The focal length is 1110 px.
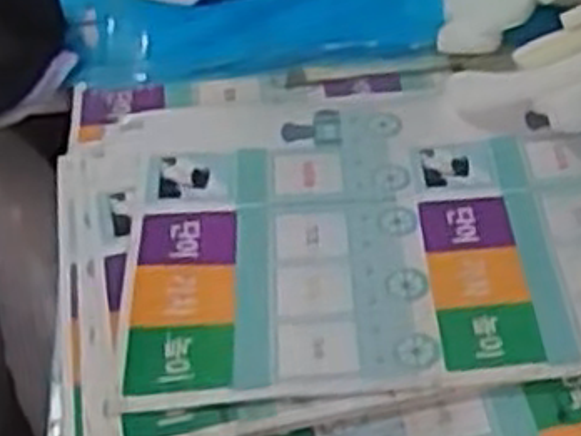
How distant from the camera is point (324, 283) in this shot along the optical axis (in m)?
1.030

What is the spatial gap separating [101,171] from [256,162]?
158mm

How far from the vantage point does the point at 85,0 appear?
1.511m

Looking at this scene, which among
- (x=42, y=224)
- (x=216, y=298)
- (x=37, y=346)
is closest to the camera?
(x=216, y=298)

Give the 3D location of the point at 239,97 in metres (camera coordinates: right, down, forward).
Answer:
(-0.056, -0.136, 1.273)

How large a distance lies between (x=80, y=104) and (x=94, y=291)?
1.082 ft

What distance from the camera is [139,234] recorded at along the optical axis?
3.584ft

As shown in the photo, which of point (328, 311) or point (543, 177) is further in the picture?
point (543, 177)

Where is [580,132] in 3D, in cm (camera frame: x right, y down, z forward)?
(30.7, -8.9, 115.7)

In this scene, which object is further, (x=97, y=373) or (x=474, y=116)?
(x=474, y=116)

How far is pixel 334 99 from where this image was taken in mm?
1261

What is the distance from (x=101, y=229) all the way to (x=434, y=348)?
34.9 cm

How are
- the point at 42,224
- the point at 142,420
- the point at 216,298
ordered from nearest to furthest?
the point at 142,420 < the point at 216,298 < the point at 42,224

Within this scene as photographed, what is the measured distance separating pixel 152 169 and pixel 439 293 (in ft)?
1.099

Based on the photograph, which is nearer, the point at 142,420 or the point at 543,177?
the point at 142,420

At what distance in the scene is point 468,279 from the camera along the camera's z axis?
1025 millimetres

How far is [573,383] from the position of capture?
0.931 metres

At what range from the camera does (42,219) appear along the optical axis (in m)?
1.419

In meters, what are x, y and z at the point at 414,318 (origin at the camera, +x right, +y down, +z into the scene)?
(0.110, 0.089, 0.991)

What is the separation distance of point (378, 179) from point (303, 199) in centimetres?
8.0

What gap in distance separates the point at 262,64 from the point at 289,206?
0.262m

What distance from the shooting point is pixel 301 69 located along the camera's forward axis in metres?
1.303

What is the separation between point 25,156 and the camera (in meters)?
1.402
